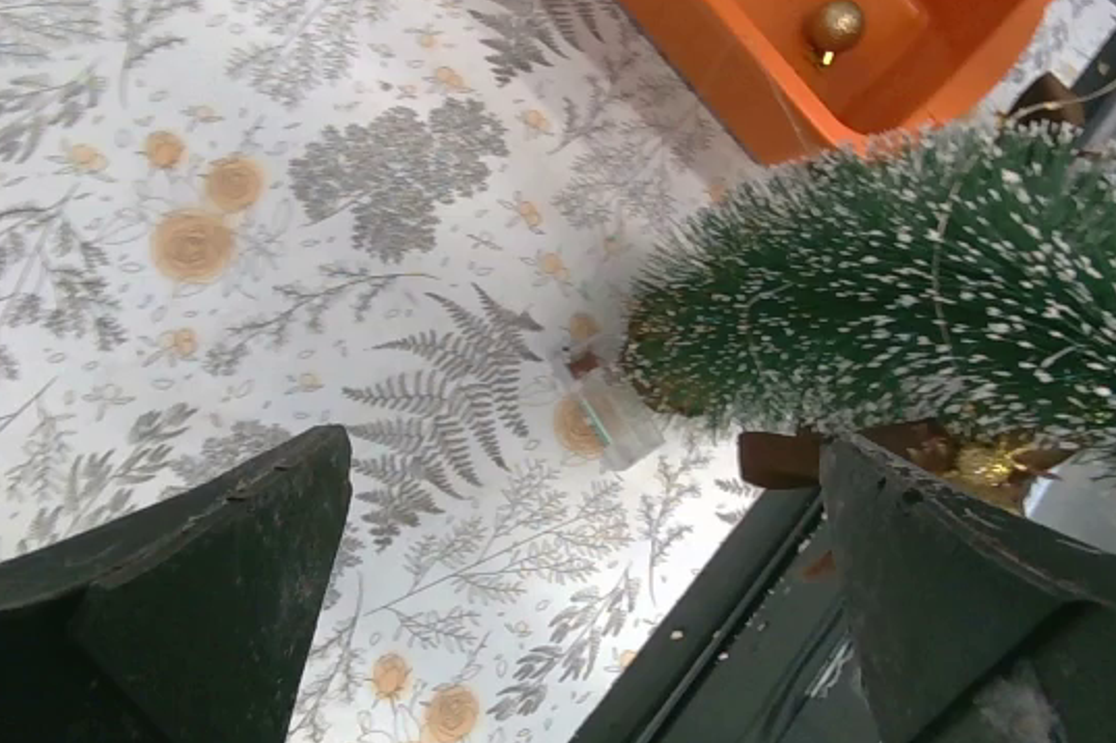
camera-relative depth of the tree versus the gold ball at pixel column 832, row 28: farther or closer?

closer

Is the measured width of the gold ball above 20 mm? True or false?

true

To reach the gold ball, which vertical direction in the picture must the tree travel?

up

